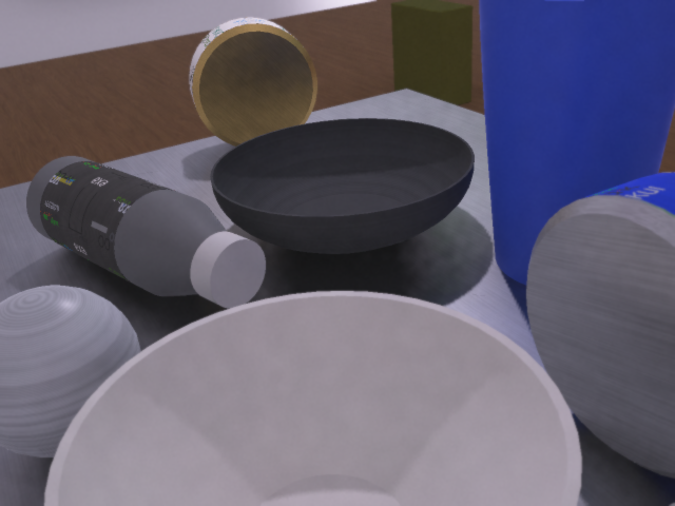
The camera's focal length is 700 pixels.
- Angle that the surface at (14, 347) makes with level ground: 37 degrees
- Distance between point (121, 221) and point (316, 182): 138 mm
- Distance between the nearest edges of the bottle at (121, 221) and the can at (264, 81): 102 mm
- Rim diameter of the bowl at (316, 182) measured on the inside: 132 mm
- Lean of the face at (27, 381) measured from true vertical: 27 degrees
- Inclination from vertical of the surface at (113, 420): 31 degrees
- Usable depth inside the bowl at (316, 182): 35 mm
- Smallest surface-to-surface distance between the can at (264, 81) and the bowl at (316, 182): 68 mm
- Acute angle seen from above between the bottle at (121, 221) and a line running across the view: 42 degrees
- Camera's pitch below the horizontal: 28 degrees
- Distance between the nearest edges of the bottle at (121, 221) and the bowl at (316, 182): 7 mm
